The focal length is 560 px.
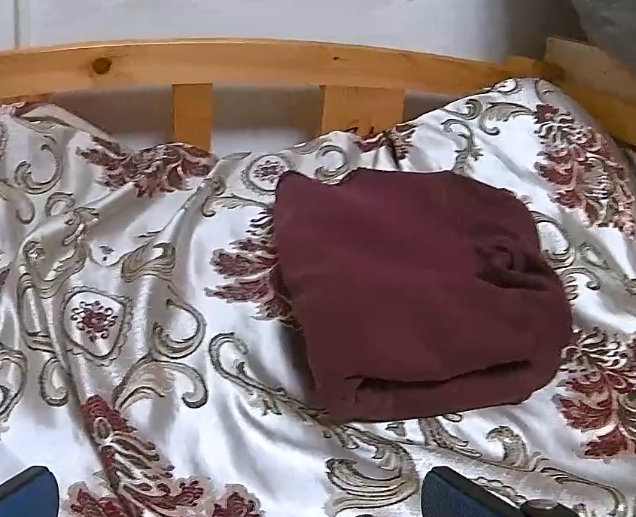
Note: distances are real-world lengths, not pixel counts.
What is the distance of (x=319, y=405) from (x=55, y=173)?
354mm

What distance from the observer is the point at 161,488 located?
268 mm

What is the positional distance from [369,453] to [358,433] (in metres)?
0.019

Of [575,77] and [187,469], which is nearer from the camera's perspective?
[187,469]

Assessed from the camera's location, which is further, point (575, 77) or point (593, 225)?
point (575, 77)

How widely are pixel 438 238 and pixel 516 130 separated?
251mm

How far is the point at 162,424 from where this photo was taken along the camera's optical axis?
12.40 inches

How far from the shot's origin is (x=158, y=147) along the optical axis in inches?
22.87

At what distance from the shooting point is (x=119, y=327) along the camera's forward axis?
0.366 metres

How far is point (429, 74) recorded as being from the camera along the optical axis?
72.1 cm

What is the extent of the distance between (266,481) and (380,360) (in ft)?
0.344

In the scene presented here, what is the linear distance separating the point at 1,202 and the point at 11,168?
0.051 meters

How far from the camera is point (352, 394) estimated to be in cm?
34.5

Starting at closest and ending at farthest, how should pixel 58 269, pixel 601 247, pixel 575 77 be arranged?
pixel 58 269 → pixel 601 247 → pixel 575 77

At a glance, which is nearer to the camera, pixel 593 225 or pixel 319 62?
pixel 593 225

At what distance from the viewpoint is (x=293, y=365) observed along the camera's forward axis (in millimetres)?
384

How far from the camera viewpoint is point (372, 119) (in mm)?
717

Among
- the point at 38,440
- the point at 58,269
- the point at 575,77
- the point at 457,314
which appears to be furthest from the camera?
the point at 575,77

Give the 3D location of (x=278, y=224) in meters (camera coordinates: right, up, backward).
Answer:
(-0.034, 0.030, -0.490)

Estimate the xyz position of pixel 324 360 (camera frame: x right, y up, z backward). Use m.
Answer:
(0.004, -0.065, -0.353)

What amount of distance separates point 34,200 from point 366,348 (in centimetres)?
34.5

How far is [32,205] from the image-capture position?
1.572ft

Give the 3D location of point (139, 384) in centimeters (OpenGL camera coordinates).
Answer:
(-11.1, -7.8, -33.2)
